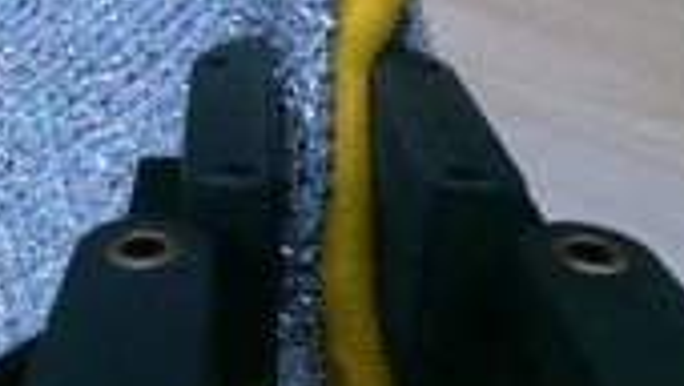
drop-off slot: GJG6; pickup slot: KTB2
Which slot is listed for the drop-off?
The drop-off slot is GJG6.
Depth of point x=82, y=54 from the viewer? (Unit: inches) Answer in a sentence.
The camera sees point x=82, y=54 at a depth of 4.1 in.
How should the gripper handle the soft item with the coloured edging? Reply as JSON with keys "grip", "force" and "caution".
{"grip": "pinch the edge between both fingers", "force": "light to moderate", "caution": "lift slowly so the edge doesn't slip out or snag"}
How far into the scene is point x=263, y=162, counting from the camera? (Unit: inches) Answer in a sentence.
Point x=263, y=162 appears at a camera distance of 3.0 in.
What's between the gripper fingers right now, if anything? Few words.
Yellow-trimmed edge of a sparkly silvery fabric-like item
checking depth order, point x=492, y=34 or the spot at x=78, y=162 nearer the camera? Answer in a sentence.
When point x=492, y=34 and the spot at x=78, y=162 are compared by distance to the camera, the closer is the spot at x=78, y=162.
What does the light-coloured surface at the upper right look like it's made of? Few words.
Wood or wood-look laminate
